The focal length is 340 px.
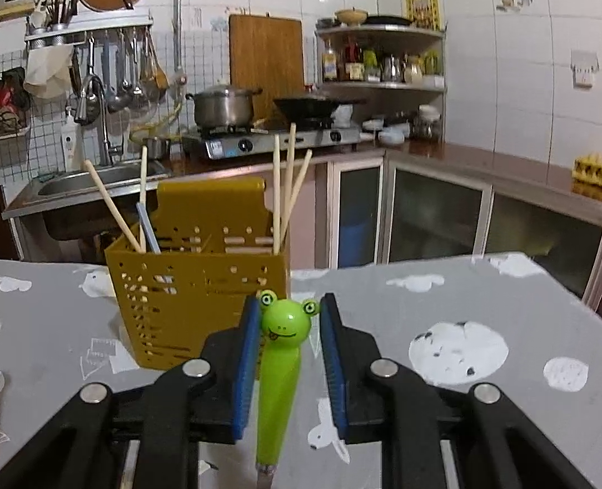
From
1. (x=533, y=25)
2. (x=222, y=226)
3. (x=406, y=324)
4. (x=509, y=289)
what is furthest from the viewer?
(x=533, y=25)

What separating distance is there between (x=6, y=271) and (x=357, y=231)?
1.40 meters

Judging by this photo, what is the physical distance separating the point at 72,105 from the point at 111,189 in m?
0.64

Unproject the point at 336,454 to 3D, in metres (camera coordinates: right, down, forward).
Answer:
(0.028, 0.160, 0.224)

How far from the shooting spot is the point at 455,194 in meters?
1.26

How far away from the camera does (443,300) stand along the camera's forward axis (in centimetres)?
40.0

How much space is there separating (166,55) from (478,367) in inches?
65.08

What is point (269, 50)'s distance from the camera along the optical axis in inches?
62.42

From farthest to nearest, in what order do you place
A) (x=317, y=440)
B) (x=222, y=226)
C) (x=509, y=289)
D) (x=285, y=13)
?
1. (x=285, y=13)
2. (x=509, y=289)
3. (x=222, y=226)
4. (x=317, y=440)

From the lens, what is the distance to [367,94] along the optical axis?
6.297ft

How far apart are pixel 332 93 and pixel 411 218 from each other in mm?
897

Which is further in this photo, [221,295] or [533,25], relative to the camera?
[533,25]

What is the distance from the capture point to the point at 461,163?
4.009ft

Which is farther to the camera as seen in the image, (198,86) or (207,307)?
(198,86)

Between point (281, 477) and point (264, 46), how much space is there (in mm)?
1815

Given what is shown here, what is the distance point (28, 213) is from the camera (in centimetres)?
78.2

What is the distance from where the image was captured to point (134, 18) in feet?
3.71

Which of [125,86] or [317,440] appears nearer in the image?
[317,440]

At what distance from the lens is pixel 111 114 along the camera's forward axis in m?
1.26

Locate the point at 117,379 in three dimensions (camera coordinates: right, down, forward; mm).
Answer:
(-174, 135, 279)

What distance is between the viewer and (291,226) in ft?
4.67

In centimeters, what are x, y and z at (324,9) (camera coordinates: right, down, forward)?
(15.3, -138.5, 168.7)

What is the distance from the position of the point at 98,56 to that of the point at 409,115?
169.9cm
